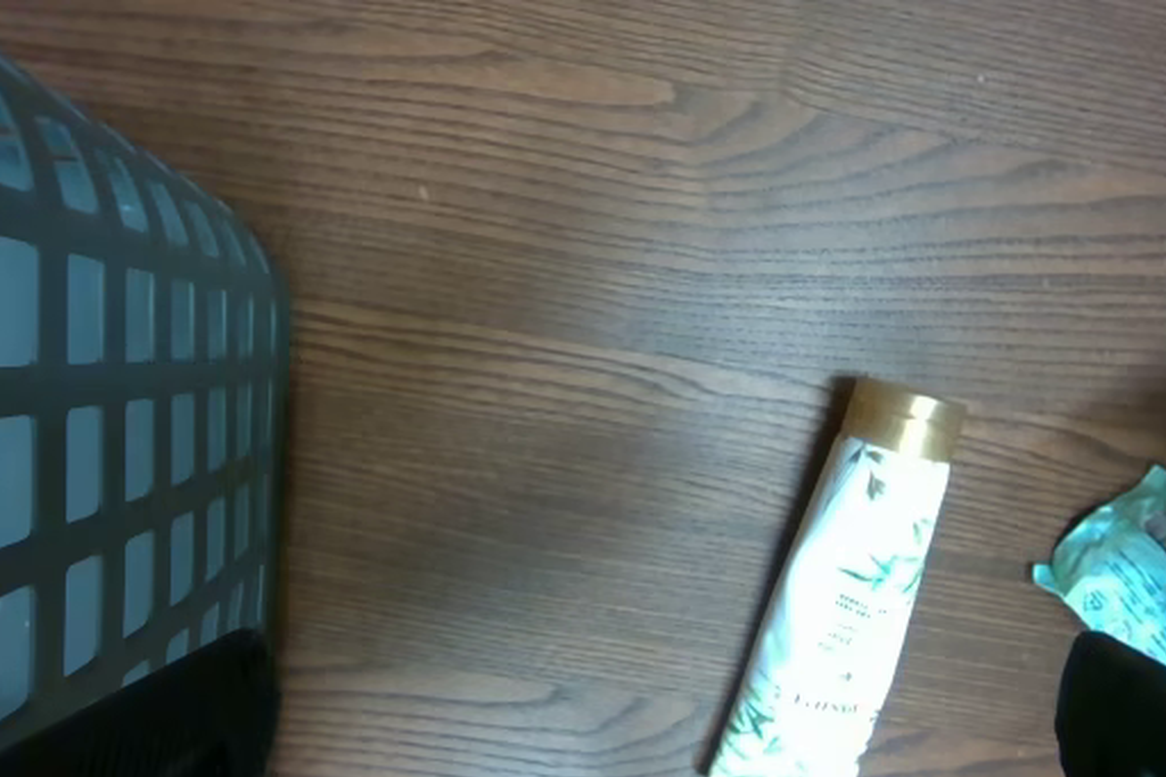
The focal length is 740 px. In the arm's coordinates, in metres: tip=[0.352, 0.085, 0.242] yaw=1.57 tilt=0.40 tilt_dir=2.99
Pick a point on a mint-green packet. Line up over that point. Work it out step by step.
Mint-green packet: pixel (1126, 554)
Going straight down, the gripper lands at: (620, 454)
Error right in the image: about 0.239 m
Error up in the image: about -0.046 m
Image right, in the arm's axes = (cos(yaw), sin(yaw)) = (cos(1.57), sin(1.57)) = (0.001, 1.000)
Image up, in the arm's axes = (-sin(yaw), cos(yaw)) = (-1.000, 0.001)
Move = error right * image right + error up * image up = 0.239 * (0.001, 1.000) + (-0.046) * (-1.000, 0.001) = (0.046, 0.239) m
Target = tip + move = (0.352, 0.085) + (0.046, 0.239) = (0.398, 0.324) m
Distance to move = sqrt(0.046^2 + 0.239^2) = 0.243 m
Lined up already (within 0.02 m)? 0.243 >= 0.02, so no
